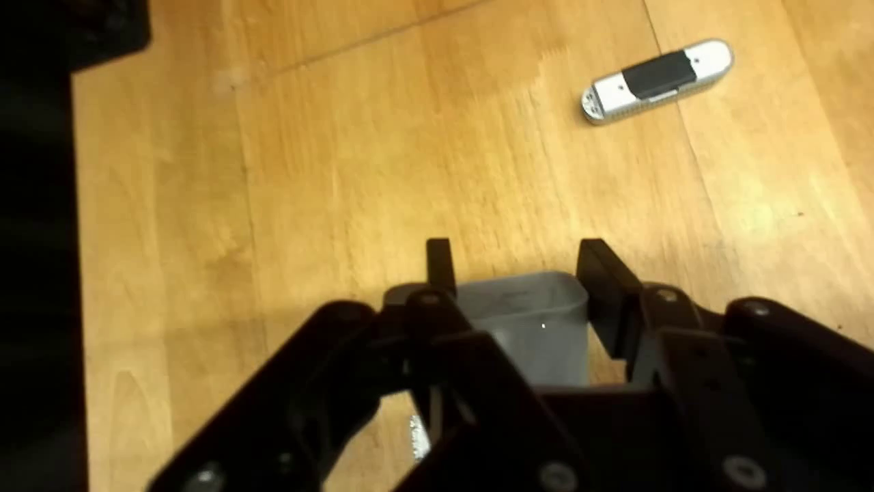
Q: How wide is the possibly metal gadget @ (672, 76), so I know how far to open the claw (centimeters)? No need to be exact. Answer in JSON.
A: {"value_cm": 3}
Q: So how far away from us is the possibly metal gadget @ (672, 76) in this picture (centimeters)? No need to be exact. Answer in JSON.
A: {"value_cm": 31}
